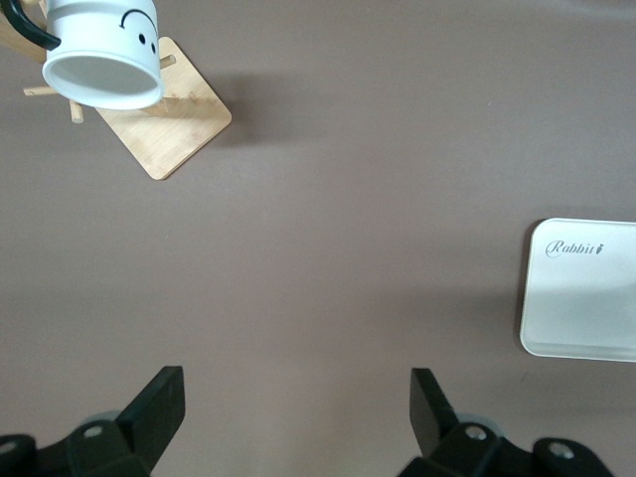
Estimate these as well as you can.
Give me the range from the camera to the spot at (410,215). 60.1 cm
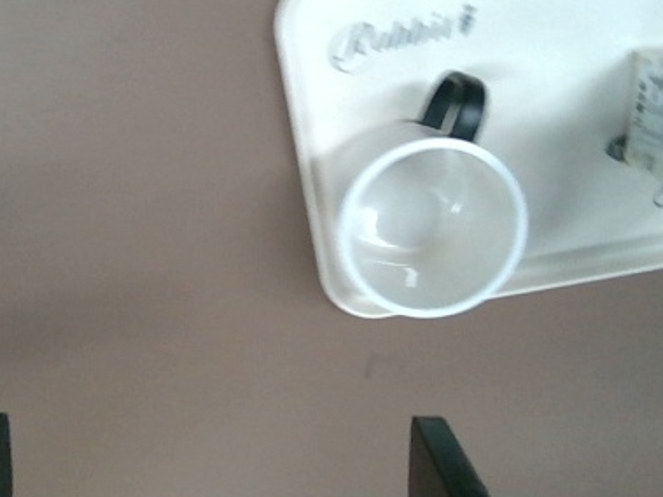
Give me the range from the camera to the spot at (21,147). 39.9 cm
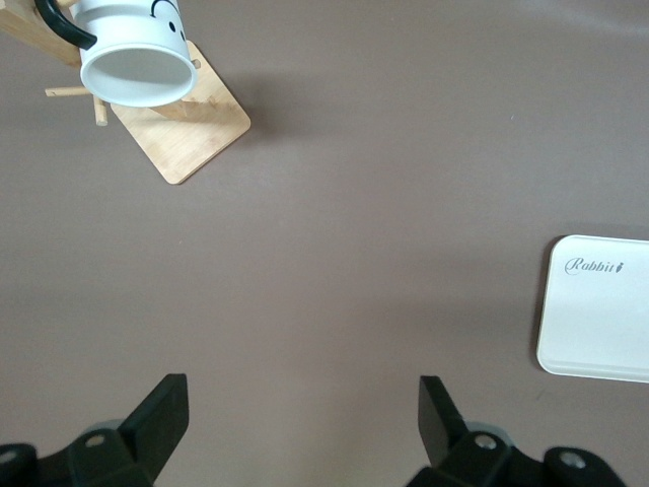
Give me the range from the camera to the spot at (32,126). 60.7 cm
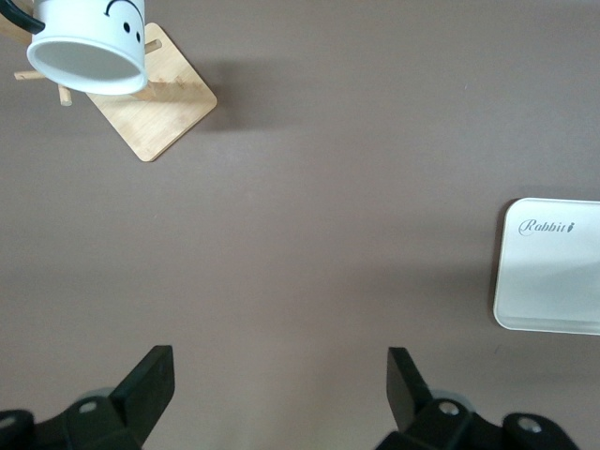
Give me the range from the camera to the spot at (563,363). 61.6 cm
